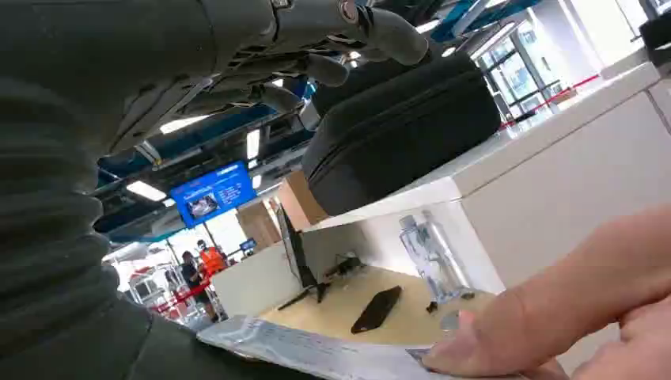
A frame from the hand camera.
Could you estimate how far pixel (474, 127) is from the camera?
36.9 cm

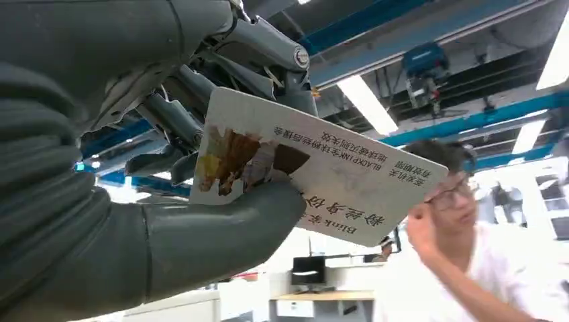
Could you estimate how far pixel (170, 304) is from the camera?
49.5 cm

